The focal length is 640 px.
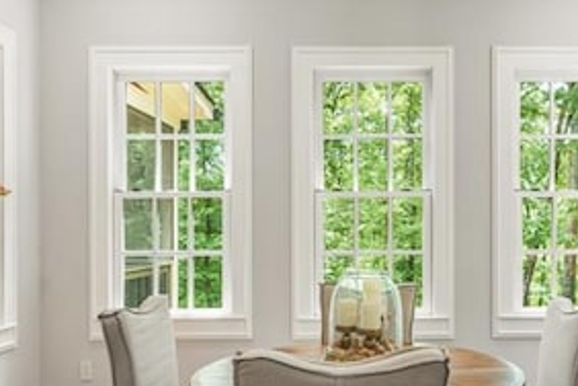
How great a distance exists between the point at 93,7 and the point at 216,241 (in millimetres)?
1553

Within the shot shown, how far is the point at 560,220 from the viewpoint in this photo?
145 inches

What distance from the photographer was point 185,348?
391 centimetres

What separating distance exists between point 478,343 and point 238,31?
2.34 metres

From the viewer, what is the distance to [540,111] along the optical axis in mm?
3751

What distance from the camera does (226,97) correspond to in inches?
156

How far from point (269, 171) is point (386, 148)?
2.36 feet

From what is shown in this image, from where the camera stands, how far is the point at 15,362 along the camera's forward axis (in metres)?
3.80

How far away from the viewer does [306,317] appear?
3.78 metres

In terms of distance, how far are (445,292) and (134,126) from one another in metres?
2.15

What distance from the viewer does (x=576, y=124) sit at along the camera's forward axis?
12.3 feet

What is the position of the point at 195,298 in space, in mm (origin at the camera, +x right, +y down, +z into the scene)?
(-545, 650, 3970)

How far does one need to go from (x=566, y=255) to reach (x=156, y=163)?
2.57 metres

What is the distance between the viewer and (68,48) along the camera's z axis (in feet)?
13.5

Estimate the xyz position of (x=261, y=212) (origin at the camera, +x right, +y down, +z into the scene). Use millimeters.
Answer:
(-145, 124, 3854)

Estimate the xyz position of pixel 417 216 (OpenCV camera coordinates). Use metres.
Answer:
(0.79, 0.15, 3.82)

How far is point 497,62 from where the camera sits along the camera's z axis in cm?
370

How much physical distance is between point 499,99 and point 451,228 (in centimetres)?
82
